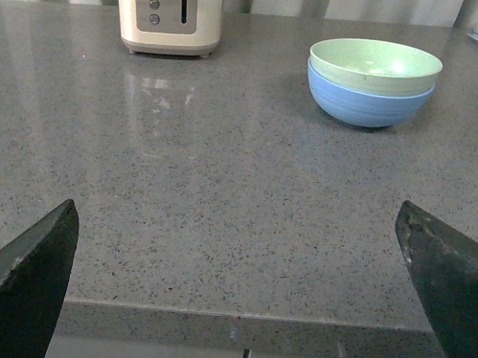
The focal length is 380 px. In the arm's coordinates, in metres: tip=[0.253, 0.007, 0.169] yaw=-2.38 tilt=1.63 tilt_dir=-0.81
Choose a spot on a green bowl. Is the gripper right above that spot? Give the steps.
Green bowl: at (397, 63)
Where the gripper would land: below the picture
Error right in the picture ≈ 0.227 m
Error up in the picture ≈ 0.356 m
Picture right, in the arm's axes = (cos(yaw), sin(yaw)) = (cos(-2.38), sin(-2.38)) = (-0.724, -0.690)
Picture up, in the arm's axes = (-sin(yaw), cos(yaw)) = (0.690, -0.724)
Move = error right × picture right + error up × picture up = 0.227 × (-0.724, -0.690) + 0.356 × (0.690, -0.724) = (0.081, -0.414) m
Target = tip + move = (0.253, 0.007) + (0.081, -0.414) = (0.334, -0.407) m
Length of the move = √(0.081² + (-0.414)²) = 0.422 m
Lined up (within 0.02 m)? 0.422 ≥ 0.02, so no
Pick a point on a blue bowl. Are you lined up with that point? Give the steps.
Blue bowl: at (354, 108)
Where the gripper would land: below the picture
Error right in the picture ≈ 0.153 m
Error up in the picture ≈ 0.275 m
Picture right, in the arm's axes = (cos(yaw), sin(yaw)) = (cos(-2.38), sin(-2.38)) = (-0.724, -0.690)
Picture up, in the arm's axes = (-sin(yaw), cos(yaw)) = (0.690, -0.724)
Move = error right × picture right + error up × picture up = 0.153 × (-0.724, -0.690) + 0.275 × (0.690, -0.724) = (0.079, -0.305) m
Target = tip + move = (0.253, 0.007) + (0.079, -0.305) = (0.332, -0.298) m
Length of the move = √(0.079² + (-0.305)²) = 0.315 m
Lined up (within 0.02 m)? 0.315 ≥ 0.02, so no
